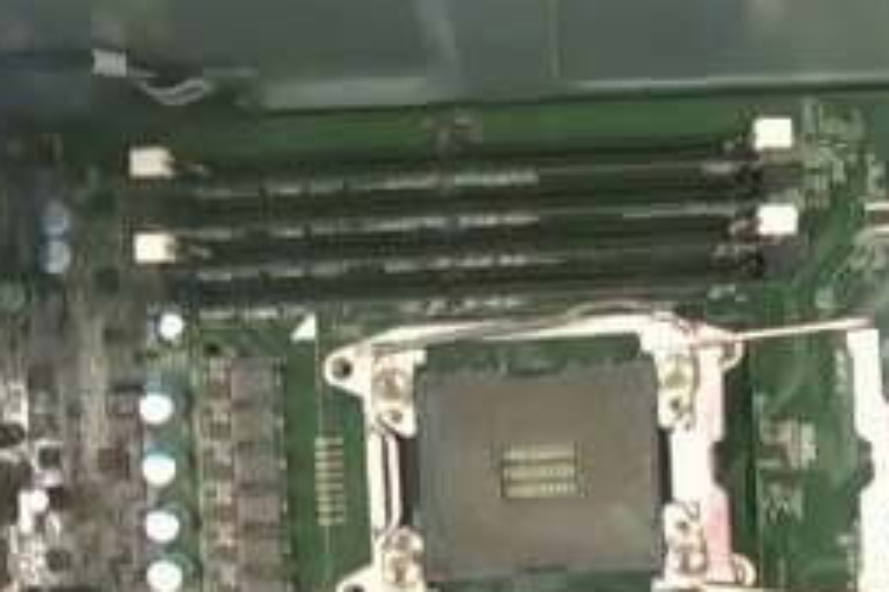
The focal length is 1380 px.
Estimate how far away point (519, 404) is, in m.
0.339
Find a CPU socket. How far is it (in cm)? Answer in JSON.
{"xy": [544, 474], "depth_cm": 34.0}
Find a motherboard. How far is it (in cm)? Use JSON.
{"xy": [460, 495], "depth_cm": 34.0}
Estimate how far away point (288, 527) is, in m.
0.340
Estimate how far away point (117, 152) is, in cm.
33.7
